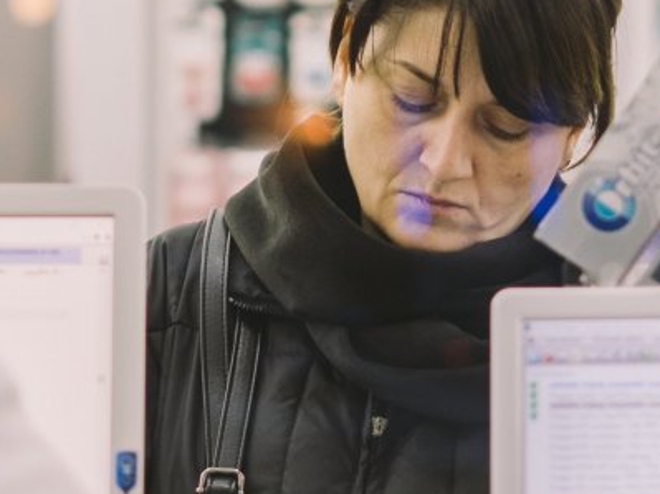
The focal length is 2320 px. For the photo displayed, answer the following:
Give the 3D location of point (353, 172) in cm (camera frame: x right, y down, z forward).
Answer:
(2, -7, 217)

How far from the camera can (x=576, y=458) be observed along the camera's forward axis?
1.63 m

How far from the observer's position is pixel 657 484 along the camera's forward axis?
5.35 feet

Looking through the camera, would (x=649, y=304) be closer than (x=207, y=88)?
Yes

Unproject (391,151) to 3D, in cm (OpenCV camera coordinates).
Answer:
(6, -9, 213)

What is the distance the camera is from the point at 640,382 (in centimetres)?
162

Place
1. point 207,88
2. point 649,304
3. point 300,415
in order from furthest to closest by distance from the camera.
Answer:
point 207,88 → point 300,415 → point 649,304

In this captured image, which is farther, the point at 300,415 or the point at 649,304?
the point at 300,415

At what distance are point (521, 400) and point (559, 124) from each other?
539 mm

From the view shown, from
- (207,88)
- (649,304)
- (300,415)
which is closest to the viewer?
(649,304)

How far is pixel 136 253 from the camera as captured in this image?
1.76 metres

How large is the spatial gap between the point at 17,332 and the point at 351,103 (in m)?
0.51

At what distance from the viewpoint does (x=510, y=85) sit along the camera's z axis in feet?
6.73

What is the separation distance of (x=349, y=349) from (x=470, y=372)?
0.11 metres

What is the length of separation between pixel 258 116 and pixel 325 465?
3371mm

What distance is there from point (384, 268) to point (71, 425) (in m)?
0.37

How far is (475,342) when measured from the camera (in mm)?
2008

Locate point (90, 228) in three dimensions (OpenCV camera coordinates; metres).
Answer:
(-0.18, -0.01, 1.76)

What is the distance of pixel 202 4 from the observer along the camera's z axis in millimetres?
5337

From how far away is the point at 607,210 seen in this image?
1.70 m

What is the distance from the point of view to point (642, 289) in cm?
162

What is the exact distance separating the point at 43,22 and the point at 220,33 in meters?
0.51
